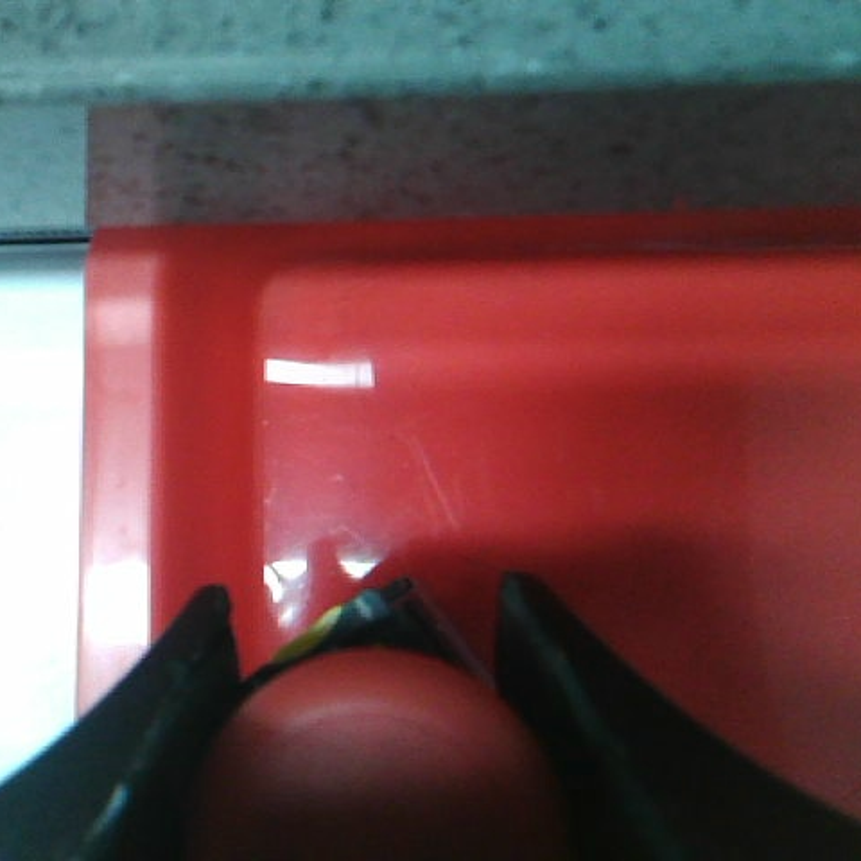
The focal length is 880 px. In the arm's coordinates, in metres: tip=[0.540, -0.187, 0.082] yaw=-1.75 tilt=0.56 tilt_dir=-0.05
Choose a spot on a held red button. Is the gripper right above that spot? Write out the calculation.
Held red button: at (377, 763)
Where the gripper would land: (377, 650)
Gap right in the image ≈ 0.002 m
Gap up in the image ≈ -0.009 m
Image right, in the arm's axes = (cos(yaw), sin(yaw)) = (cos(-1.75), sin(-1.75)) = (-0.178, -0.984)
Image up, in the arm's axes = (-sin(yaw), cos(yaw)) = (0.984, -0.178)
Move = gap right × image right + gap up × image up = 0.002 × (-0.178, -0.984) + (-0.009) × (0.984, -0.178) = (-0.009, 0.000) m
Goal = tip + move = (0.540, -0.187) + (-0.009, 0.000) = (0.531, -0.187) m
Length of the move = √((-0.009)² + 0.000²) = 0.009 m
Lined up (within 0.02 m)? 0.009 < 0.02, so yes
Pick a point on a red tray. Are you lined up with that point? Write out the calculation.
Red tray: at (598, 397)
Where the gripper would land: (377, 650)
Gap right in the image ≈ 0.039 m
Gap up in the image ≈ 0.042 m
Image right, in the arm's axes = (cos(yaw), sin(yaw)) = (cos(-1.75), sin(-1.75)) = (-0.178, -0.984)
Image up, in the arm's axes = (-sin(yaw), cos(yaw)) = (0.984, -0.178)
Move = gap right × image right + gap up × image up = 0.039 × (-0.178, -0.984) + 0.042 × (0.984, -0.178) = (0.034, -0.046) m
Goal = tip + move = (0.540, -0.187) + (0.034, -0.046) = (0.574, -0.233) m
Length of the move = √(0.034² + (-0.046)²) = 0.057 m
Lined up (within 0.02 m)? 0.057 ≥ 0.02, so no
